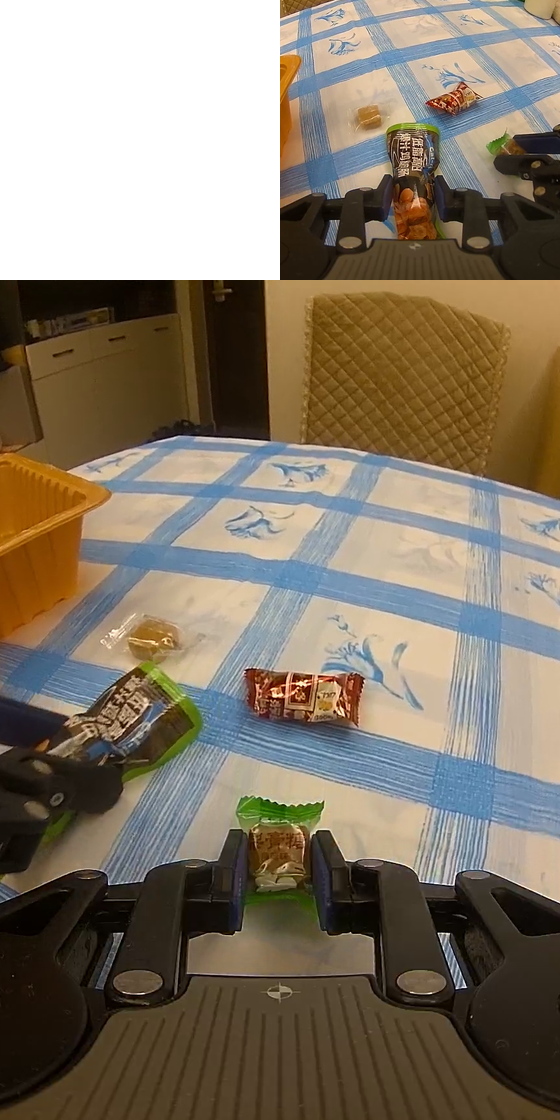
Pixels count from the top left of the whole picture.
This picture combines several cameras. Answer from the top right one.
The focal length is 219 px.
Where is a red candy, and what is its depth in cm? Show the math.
Pixel: (454, 98)
Opposite edges: (449, 92), (460, 111)
Span in pixels = sqrt((460 - 449)^2 + (111 - 92)^2) = 22 px
Actual span ≈ 2.1 cm
Depth = focal length * actual span / span in pixels = 219 * 2.1 / 22 = 20.9 cm
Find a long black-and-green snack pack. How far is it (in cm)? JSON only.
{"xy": [413, 158], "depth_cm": 15.3}
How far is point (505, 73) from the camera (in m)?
0.251
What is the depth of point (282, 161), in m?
0.180
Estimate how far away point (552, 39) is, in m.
0.313
